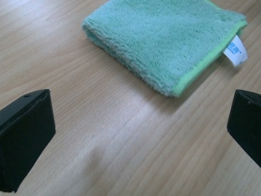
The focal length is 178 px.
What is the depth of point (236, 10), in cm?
21.8
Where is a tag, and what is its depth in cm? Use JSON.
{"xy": [236, 50], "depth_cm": 16.3}
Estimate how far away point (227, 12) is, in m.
0.189
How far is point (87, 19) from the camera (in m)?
0.180
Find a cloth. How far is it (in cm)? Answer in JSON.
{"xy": [165, 38], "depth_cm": 17.1}
